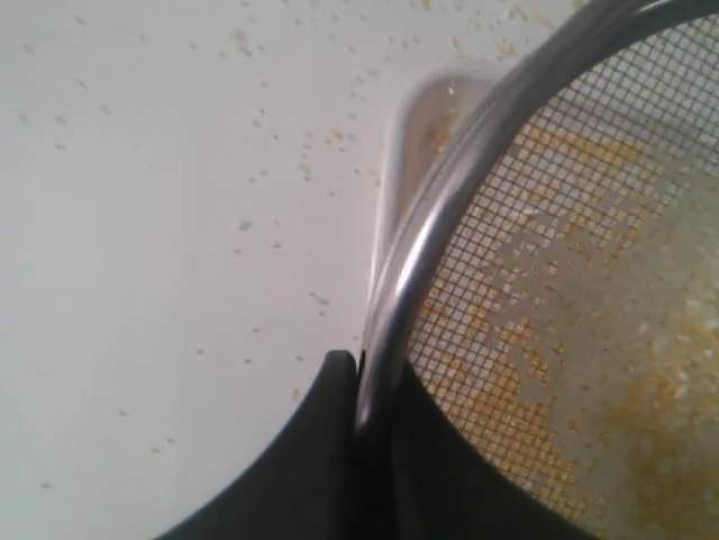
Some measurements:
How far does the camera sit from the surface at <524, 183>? 204 mm
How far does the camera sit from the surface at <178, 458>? 198 mm
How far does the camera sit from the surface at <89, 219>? 192 mm
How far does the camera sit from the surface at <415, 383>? 99 mm
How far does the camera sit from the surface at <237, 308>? 203 mm
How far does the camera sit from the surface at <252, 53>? 206 mm
